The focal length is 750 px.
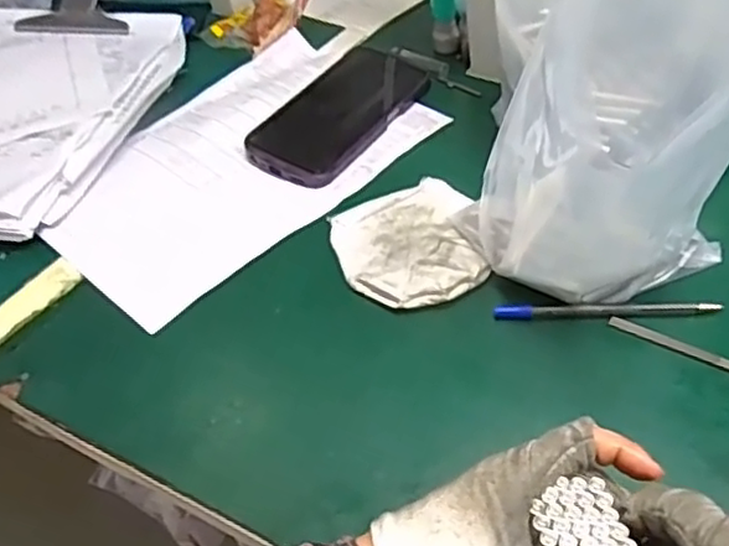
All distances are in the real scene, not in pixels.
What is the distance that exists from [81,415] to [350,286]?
0.180m

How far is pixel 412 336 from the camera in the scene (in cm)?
47.6

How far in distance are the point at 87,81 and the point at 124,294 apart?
0.897 feet

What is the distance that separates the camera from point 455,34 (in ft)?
2.320

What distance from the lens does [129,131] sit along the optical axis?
2.226ft

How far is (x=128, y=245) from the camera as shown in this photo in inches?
22.83

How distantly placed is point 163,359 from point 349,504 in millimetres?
167

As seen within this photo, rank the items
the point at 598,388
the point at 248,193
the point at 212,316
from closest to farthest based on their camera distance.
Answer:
1. the point at 598,388
2. the point at 212,316
3. the point at 248,193

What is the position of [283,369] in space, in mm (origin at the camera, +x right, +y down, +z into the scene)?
(-48, 62, 477)

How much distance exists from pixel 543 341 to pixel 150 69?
1.524 feet

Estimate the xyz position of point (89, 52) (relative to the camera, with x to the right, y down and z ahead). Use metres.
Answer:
(-0.252, -0.204, 0.781)

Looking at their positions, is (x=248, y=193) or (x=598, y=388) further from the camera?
(x=248, y=193)

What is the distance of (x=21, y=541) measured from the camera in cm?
178.2

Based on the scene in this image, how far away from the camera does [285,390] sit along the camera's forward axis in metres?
0.465

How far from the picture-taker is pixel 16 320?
0.552 meters

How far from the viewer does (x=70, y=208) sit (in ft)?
2.026

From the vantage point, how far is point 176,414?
46.8 centimetres

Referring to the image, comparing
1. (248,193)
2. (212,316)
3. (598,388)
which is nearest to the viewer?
(598,388)

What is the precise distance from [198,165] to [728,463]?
46.0cm

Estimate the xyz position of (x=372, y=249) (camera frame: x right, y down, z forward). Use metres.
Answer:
(0.008, -0.015, 0.529)

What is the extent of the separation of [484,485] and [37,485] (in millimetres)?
1706

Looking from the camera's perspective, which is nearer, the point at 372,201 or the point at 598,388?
the point at 598,388
